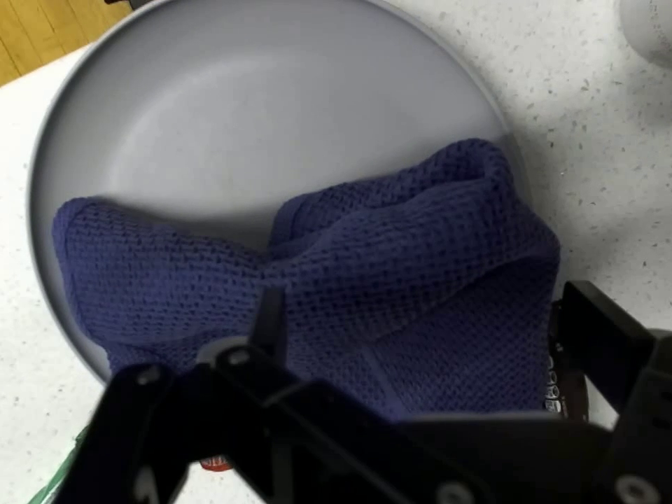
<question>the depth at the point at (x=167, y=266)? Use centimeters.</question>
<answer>21.1 cm</answer>
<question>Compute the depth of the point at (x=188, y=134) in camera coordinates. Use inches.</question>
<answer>10.3 in</answer>
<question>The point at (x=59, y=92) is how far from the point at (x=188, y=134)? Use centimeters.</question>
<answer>6.3 cm</answer>
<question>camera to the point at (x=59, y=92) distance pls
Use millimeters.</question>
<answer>245 mm</answer>
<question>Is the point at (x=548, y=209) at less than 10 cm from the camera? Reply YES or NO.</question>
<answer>NO</answer>
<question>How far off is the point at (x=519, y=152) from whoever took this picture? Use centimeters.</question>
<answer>25.0 cm</answer>
